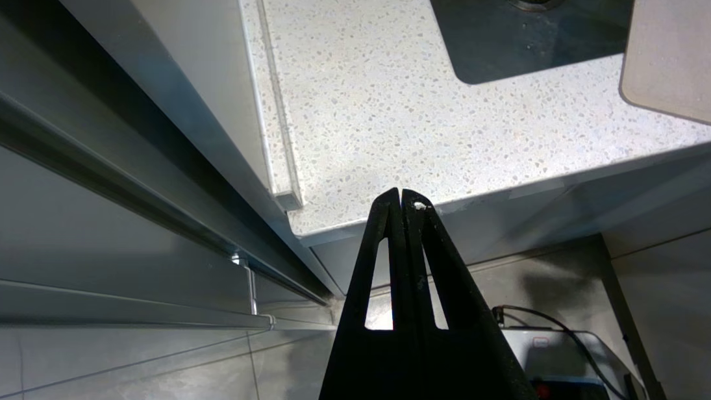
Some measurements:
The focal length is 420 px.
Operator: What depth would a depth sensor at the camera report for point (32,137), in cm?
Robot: 14.1
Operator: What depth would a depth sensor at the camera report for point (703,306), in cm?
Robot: 78.5
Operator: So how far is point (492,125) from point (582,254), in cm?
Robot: 103.3
